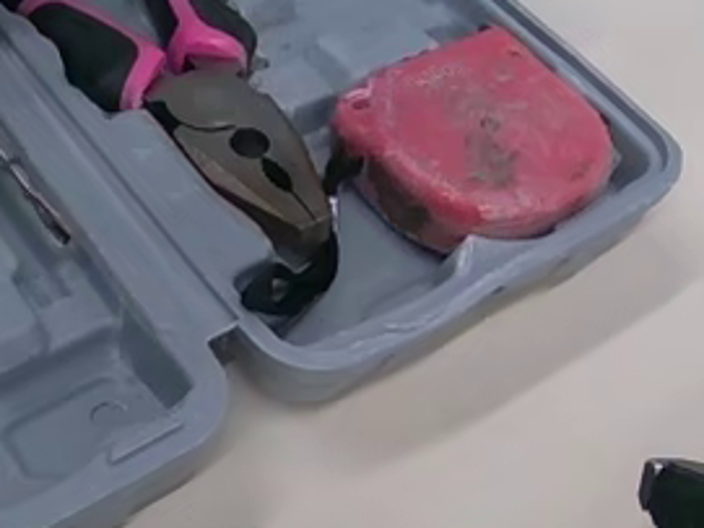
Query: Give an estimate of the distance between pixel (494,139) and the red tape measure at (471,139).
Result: Straight-line distance, pixel (494,139) to the red tape measure at (471,139): 0.5 centimeters.
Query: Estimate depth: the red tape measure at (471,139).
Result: The red tape measure at (471,139) appears at a camera distance of 24.9 centimeters.
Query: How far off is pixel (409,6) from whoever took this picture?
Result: The camera is separated from pixel (409,6) by 29.0 centimeters.
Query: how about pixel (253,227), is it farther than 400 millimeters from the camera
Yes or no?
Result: no
